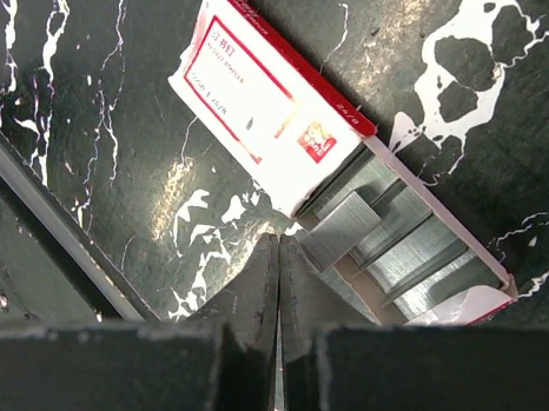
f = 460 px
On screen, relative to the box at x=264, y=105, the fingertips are lower.
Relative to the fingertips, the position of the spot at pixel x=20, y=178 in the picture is higher.
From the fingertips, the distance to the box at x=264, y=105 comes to 45 millimeters.
